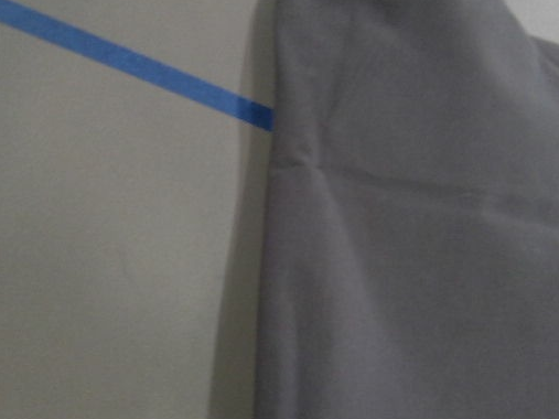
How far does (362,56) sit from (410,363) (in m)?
0.129

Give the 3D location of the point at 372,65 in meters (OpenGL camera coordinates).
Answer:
(0.040, 0.062, -0.224)

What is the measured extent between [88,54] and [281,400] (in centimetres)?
14.2

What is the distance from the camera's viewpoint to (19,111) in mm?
177

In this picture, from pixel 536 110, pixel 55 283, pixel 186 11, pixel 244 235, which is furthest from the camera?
pixel 536 110

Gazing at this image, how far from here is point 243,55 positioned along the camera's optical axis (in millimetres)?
211

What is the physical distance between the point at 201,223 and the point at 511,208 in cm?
13.6

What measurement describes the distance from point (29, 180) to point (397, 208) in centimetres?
13.7

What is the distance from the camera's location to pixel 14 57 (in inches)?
7.15

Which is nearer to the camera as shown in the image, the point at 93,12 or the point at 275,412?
the point at 275,412

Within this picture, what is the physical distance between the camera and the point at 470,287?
209mm

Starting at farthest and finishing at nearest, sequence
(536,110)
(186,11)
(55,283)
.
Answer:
(536,110), (186,11), (55,283)

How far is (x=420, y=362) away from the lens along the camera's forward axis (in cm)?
19.3

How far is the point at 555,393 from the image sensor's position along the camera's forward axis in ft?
0.682

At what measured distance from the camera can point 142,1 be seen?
0.204 m

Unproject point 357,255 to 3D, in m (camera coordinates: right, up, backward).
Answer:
(0.030, -0.018, -0.197)

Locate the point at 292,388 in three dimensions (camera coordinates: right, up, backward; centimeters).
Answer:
(0.4, -6.0, -17.1)

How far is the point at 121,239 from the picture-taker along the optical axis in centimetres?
17.4

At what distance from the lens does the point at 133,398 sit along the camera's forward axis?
16.1 centimetres

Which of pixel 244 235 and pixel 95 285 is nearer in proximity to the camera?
pixel 95 285

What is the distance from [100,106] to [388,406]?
0.491 feet

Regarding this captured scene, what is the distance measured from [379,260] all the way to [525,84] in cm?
12.5

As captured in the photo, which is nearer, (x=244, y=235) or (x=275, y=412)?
(x=275, y=412)
